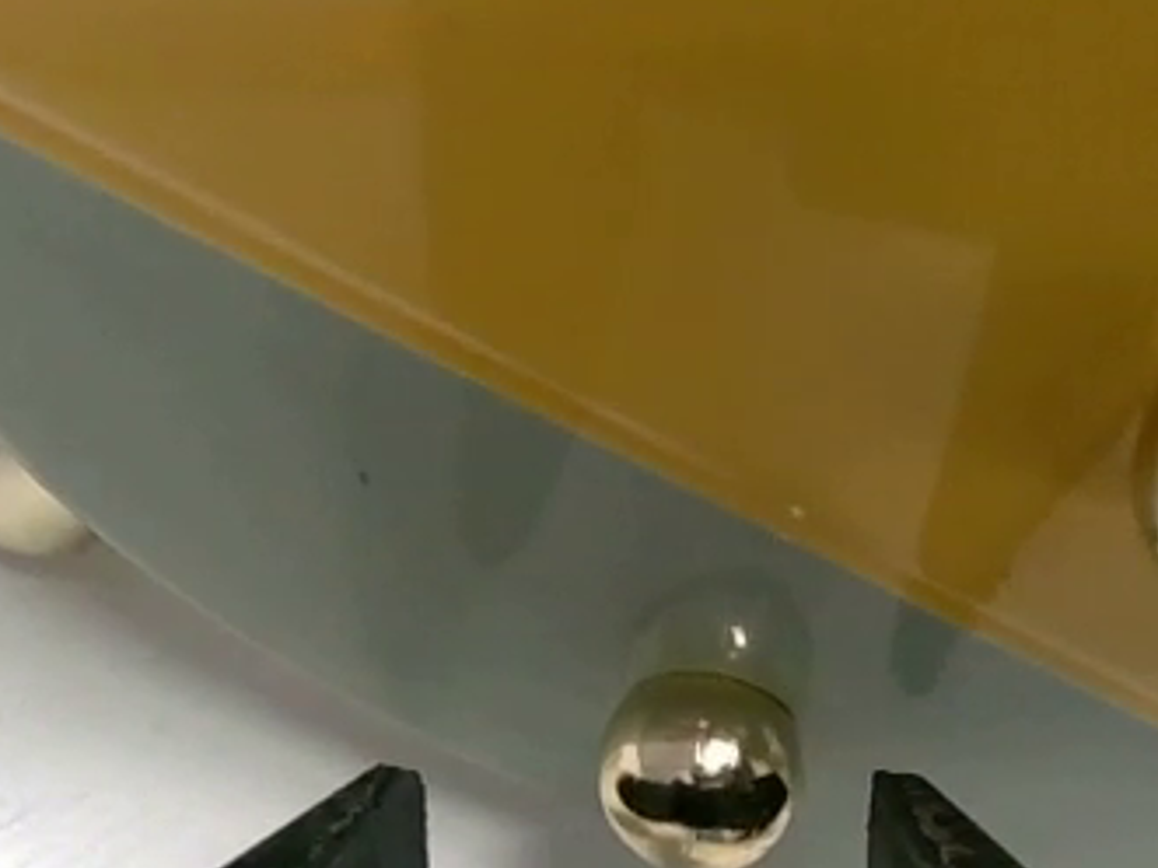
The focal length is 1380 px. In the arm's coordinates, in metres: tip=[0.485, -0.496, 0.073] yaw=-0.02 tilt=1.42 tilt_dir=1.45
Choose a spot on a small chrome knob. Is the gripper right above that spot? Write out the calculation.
Small chrome knob: at (697, 754)
Spot straight below the gripper: (641, 798)
Gap right in the picture: about 0.000 m
Gap up in the picture: about 0.001 m
Picture right, in the arm's axes = (cos(yaw), sin(yaw)) = (cos(-0.02), sin(-0.02)) = (1.000, -0.020)
Picture up, in the arm's axes = (-sin(yaw), cos(yaw)) = (0.020, 1.000)
Move = gap right * picture right + gap up * picture up = 0.000 * (1.000, -0.020) + 0.001 * (0.020, 1.000) = (0.000, 0.001) m
Target = tip + move = (0.485, -0.496) + (0.000, 0.001) = (0.485, -0.495) m
Length of the move = sqrt(0.000^2 + 0.001^2) = 0.001 m
Lined up (within 0.02 m)? 0.001 < 0.02, so yes
